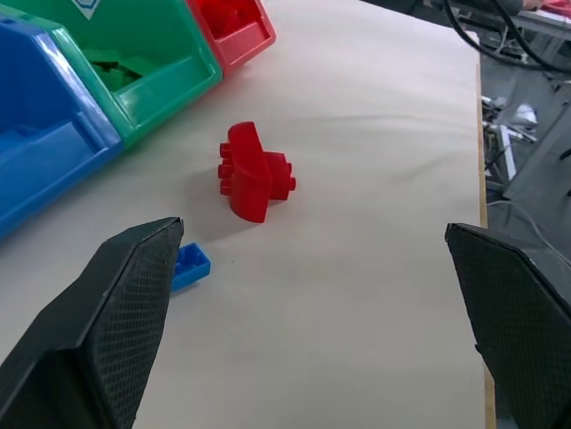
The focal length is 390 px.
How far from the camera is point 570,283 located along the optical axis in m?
0.07

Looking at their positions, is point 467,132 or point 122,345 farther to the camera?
point 467,132

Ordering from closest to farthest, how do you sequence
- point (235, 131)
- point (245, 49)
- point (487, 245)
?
point (487, 245), point (235, 131), point (245, 49)

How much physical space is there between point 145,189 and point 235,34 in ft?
0.56

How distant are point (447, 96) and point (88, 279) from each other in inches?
17.40

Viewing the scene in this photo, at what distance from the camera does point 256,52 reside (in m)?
0.35

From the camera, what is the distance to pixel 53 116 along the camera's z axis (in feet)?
0.68

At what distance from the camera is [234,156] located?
0.22 metres

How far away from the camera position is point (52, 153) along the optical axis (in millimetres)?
181

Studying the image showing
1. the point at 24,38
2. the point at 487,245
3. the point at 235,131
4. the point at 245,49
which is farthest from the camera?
the point at 245,49

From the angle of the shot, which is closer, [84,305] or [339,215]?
[84,305]

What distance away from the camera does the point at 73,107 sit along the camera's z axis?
19.9cm

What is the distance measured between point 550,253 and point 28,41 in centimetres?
23.3

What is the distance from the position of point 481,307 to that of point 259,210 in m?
0.15

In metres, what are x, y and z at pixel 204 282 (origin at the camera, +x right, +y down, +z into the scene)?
(-0.040, 0.034, 0.196)

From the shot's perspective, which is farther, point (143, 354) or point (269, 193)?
point (269, 193)

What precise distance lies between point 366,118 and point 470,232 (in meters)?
0.28

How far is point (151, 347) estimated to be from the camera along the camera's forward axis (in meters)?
0.08

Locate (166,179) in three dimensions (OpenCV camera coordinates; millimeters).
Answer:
(-76, -22, 249)

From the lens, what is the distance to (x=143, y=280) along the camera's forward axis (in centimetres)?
7.6

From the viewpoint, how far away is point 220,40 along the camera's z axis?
1.015 ft

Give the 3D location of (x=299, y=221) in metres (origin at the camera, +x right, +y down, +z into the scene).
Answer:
(0.009, 0.004, 0.240)

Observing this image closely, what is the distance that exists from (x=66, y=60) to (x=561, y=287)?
0.744ft
